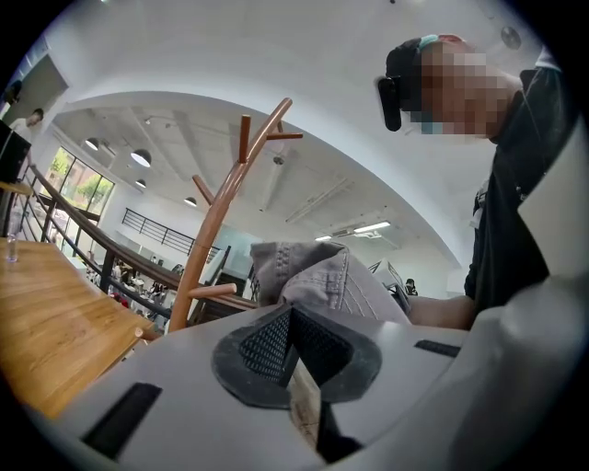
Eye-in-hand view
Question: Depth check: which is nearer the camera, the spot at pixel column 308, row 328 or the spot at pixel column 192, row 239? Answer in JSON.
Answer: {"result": "spot at pixel column 308, row 328"}

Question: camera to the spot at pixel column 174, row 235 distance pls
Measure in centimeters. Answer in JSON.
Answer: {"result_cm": 393}

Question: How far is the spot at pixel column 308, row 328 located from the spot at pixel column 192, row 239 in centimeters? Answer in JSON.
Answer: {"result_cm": 526}

